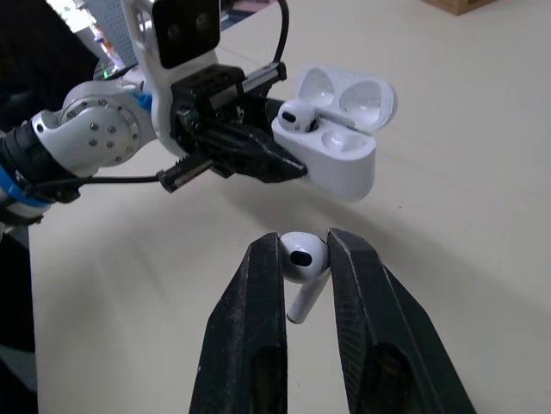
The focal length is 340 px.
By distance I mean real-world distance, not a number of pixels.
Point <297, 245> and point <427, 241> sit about 20.1 cm from each other.
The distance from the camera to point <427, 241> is 26.1 cm.
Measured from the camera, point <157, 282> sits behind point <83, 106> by 7.2 cm.
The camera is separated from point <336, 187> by 15.6 cm.
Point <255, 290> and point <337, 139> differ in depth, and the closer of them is point <255, 290>.
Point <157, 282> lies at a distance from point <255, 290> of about 27.4 cm.
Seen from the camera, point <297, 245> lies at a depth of 9.5 cm.
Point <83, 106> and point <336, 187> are 20.1 cm apart.
